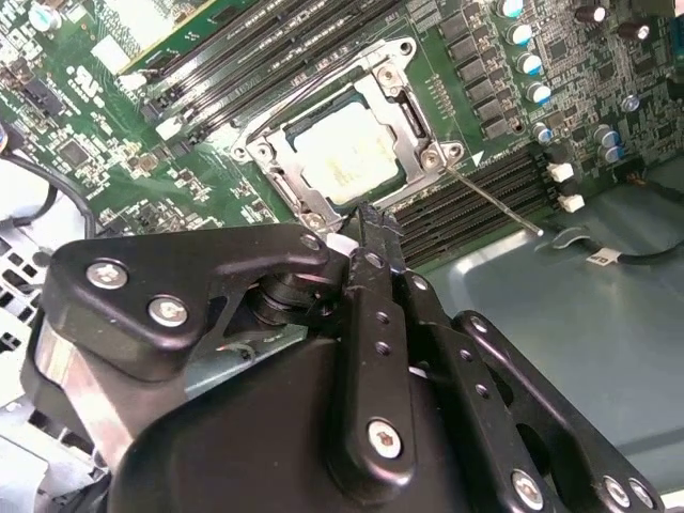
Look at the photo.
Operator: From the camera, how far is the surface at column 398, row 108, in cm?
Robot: Around 19.7 cm.
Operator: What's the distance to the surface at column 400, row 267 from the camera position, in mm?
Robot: Around 130 mm.
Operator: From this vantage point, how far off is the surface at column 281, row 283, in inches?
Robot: Around 4.1 in.
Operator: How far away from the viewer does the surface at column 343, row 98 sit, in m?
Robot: Around 0.197 m.
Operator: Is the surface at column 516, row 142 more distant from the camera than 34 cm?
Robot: No.
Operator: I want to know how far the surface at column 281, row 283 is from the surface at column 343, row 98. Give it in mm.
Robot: Around 122 mm.
